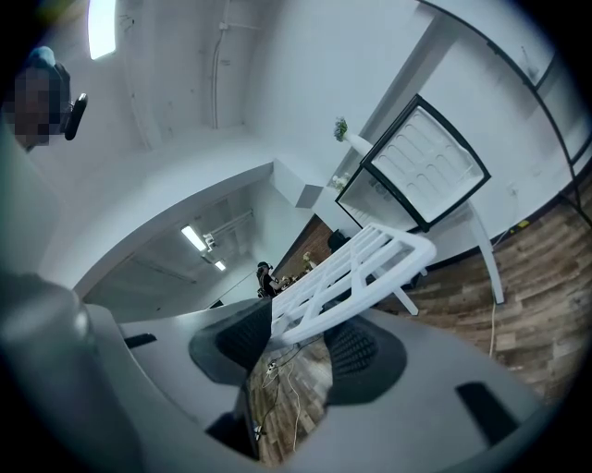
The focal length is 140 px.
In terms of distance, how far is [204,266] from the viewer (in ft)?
13.60

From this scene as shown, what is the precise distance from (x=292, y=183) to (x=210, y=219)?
221.1 cm

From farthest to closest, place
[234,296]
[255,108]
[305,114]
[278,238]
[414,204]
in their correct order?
[234,296]
[278,238]
[255,108]
[305,114]
[414,204]

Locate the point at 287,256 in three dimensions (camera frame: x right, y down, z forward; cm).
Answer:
(-23.3, 54.1, 349.0)

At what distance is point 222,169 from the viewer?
1182 mm

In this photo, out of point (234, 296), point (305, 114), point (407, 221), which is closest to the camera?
point (407, 221)

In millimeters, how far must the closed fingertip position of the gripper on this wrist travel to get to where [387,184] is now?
657

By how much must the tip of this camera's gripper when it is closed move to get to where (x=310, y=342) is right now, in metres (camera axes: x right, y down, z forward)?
(0.218, 1.578, 1.700)

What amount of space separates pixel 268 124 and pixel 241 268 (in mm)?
5005

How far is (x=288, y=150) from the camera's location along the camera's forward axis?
4.630ft

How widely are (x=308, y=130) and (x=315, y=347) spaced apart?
2577 mm

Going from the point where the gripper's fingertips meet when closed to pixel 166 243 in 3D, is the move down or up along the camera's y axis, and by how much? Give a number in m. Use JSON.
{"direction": "down", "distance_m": 0.113}

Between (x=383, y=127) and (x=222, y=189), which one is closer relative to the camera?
(x=383, y=127)

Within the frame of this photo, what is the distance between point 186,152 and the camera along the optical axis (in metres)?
1.11

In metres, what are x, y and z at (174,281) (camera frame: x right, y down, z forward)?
(-3.663, 1.393, 3.285)

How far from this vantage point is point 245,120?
5.109ft

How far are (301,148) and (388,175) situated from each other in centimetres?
105.7

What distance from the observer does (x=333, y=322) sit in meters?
0.07

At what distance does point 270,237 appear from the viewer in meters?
3.28

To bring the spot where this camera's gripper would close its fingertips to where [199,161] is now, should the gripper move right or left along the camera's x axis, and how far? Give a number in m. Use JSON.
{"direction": "left", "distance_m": 0.957}

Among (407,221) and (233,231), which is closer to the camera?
(407,221)

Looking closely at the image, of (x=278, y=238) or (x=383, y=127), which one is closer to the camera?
(x=383, y=127)

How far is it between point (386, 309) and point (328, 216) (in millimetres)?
1219

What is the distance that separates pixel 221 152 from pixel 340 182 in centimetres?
127.7

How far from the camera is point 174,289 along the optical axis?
355.9cm

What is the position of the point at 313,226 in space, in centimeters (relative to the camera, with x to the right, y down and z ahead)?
(26.4, -13.0, 219.0)

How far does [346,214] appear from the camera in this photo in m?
1.36
